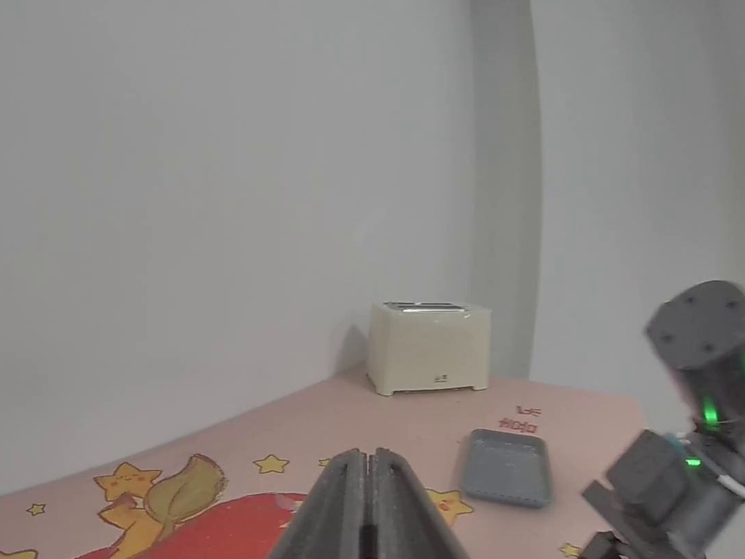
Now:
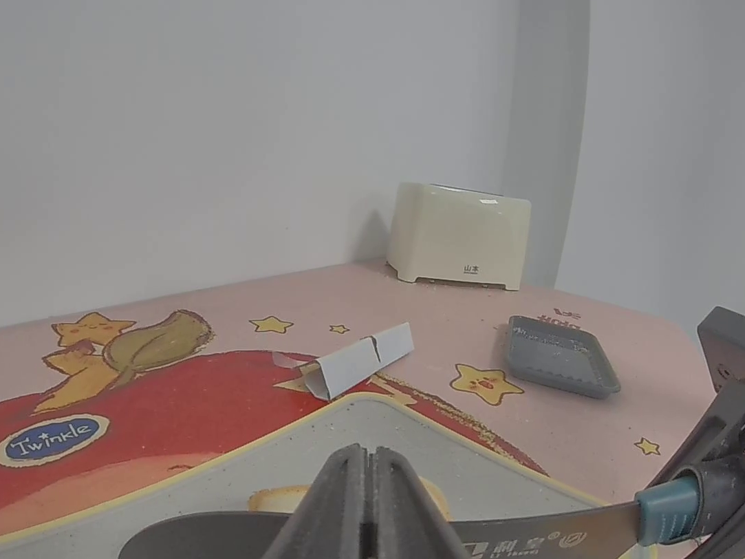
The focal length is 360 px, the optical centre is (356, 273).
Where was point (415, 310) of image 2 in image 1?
[390, 431]
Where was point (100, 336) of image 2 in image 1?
[137, 489]
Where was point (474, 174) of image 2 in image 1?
[444, 264]
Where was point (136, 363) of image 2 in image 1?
[173, 514]
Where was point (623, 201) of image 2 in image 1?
[587, 270]
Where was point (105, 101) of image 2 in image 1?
[117, 292]
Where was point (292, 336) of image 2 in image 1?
[289, 476]
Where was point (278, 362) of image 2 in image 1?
[281, 504]
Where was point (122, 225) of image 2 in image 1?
[140, 389]
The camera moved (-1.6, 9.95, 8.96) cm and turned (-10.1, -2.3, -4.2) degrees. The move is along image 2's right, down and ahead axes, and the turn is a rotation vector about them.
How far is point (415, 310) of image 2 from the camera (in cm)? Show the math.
Same point in image 1: (390, 431)
Lens distortion: too large to triangulate
Depth by eye ≈ 44.4 cm
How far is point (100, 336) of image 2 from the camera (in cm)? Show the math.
Same point in image 1: (137, 489)
Lens distortion: too large to triangulate
Depth by eye ≈ 26.3 cm
